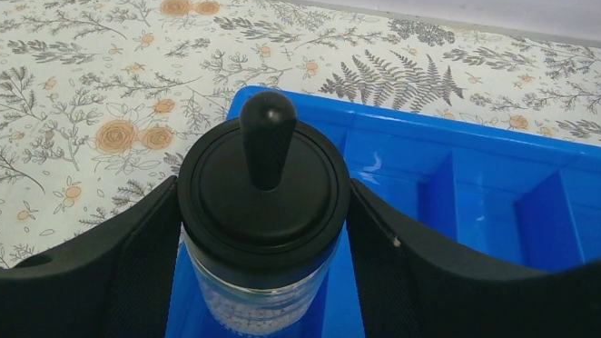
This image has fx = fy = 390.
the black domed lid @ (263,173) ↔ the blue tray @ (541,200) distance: 29.3 centimetres
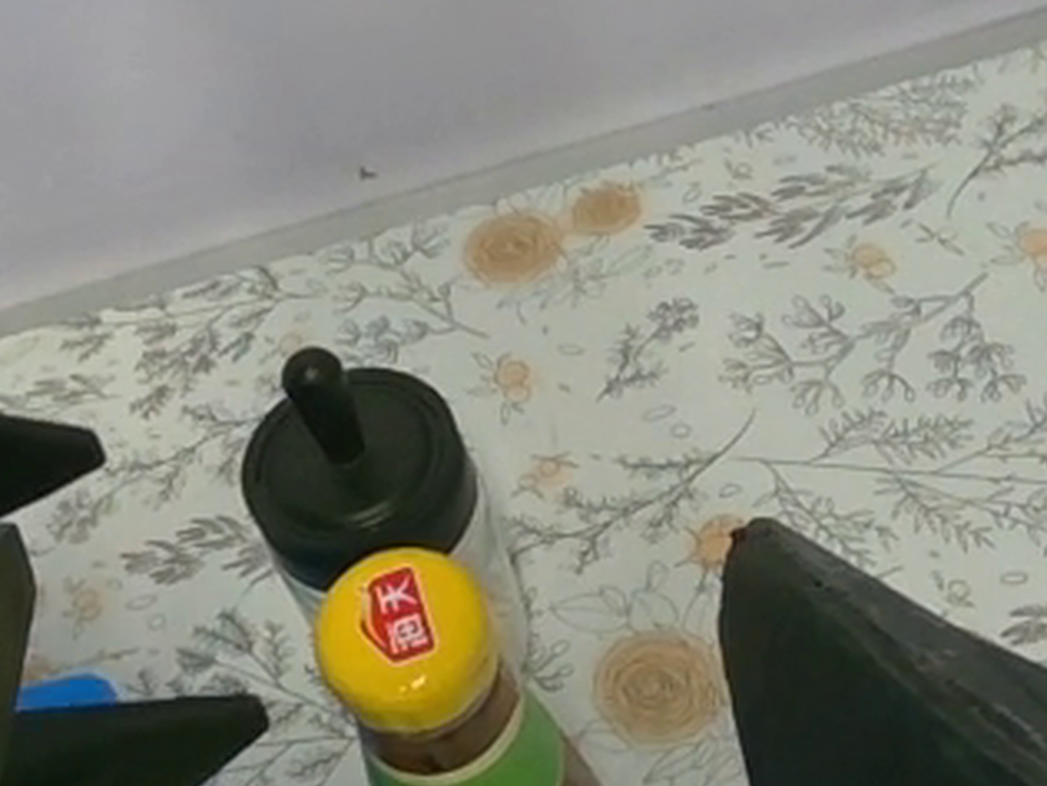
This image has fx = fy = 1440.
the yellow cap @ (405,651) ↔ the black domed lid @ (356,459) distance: 13.4 centimetres
